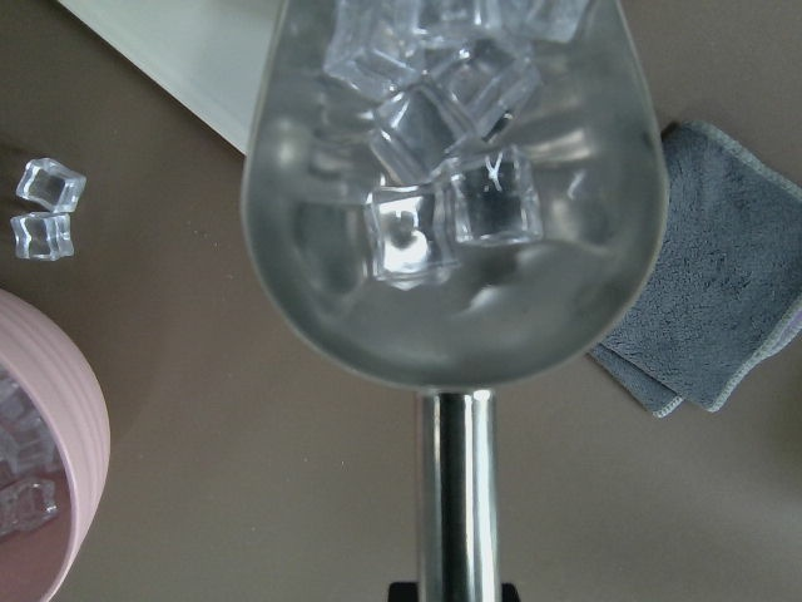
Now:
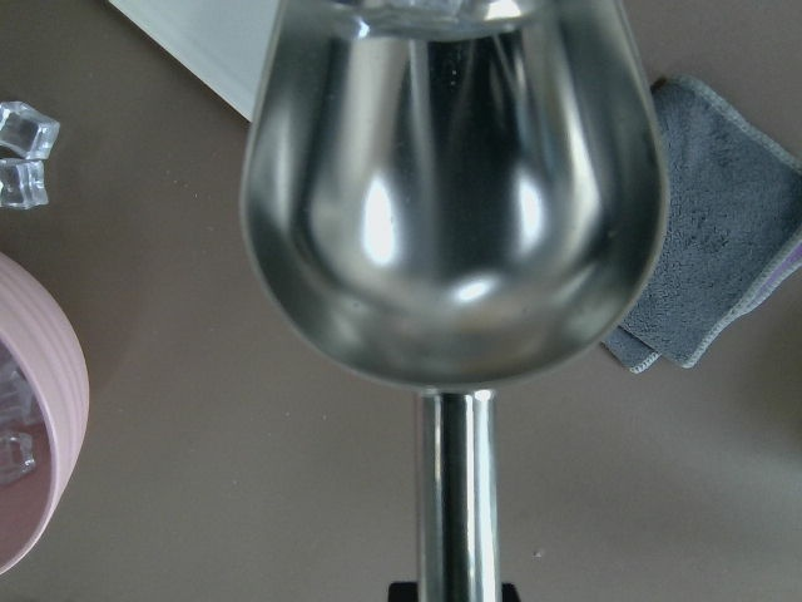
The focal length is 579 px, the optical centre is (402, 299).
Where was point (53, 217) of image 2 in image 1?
[78, 268]
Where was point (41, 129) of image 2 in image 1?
[68, 184]
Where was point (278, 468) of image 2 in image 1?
[296, 515]
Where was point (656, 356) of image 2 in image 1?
[679, 400]
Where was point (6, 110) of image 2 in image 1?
[36, 167]
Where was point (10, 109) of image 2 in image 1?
[39, 166]
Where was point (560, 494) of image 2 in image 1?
[585, 543]
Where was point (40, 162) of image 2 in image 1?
[67, 215]
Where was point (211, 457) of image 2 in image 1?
[229, 504]
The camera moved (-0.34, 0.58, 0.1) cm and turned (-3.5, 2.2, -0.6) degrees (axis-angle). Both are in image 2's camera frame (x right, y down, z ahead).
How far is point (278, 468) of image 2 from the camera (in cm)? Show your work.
Same point in image 1: (296, 515)
Lens distortion: small
Without the rotation = (296, 515) rotated by (3.5, -2.2, 0.6) degrees = (273, 476)
Parallax in y = 476 − 468 = 8 px, too small to triangulate
Depth by eye ≈ 37.8 cm
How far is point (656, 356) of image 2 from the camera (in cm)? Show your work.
Same point in image 1: (679, 400)
Lens distortion: small
Without the rotation = (679, 400) rotated by (3.5, -2.2, 0.6) degrees = (649, 365)
Parallax in y = 365 − 356 = 9 px, too small to triangulate
Depth by eye ≈ 34.8 cm
